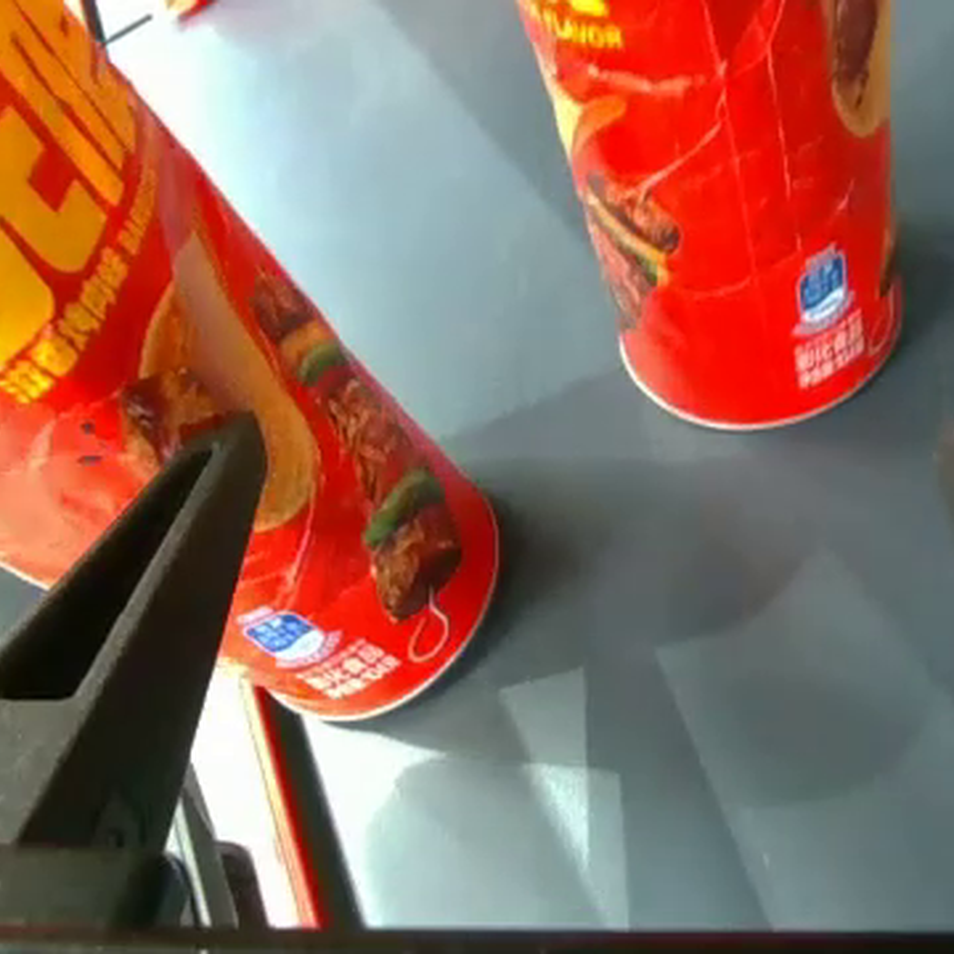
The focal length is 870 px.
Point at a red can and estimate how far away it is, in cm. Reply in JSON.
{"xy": [722, 94], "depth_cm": 12.5}
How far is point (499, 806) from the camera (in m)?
0.179
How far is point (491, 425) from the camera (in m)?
0.231
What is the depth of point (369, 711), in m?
0.191
